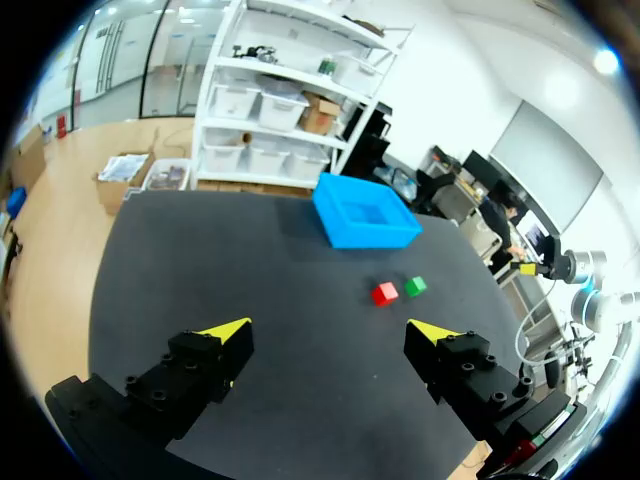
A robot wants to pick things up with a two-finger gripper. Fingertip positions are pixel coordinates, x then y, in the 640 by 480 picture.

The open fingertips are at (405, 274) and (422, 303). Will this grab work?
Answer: Yes

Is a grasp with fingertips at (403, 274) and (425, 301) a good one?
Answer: Yes

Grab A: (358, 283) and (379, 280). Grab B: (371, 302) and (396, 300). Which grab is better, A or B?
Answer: B

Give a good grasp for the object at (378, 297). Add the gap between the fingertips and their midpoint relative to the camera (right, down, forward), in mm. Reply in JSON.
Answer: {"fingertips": [[377, 283], [388, 310]], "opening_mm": 58, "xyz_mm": [98, 95, 368]}

